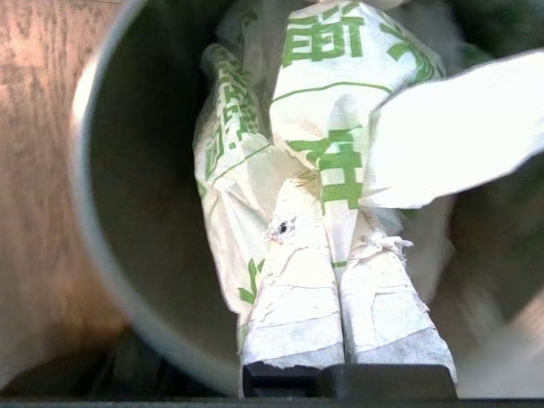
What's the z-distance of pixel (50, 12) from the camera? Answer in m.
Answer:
I'd say 0.418 m.
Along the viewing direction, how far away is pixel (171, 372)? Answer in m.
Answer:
That's 0.462 m.
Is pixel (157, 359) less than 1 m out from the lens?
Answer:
yep
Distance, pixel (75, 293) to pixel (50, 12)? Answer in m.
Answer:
The distance is about 0.367 m.
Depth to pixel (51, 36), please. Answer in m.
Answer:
Somewhere near 0.428 m.
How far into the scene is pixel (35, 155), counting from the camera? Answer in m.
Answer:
About 0.486 m.
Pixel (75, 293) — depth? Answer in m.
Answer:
Roughly 0.568 m from the viewpoint.
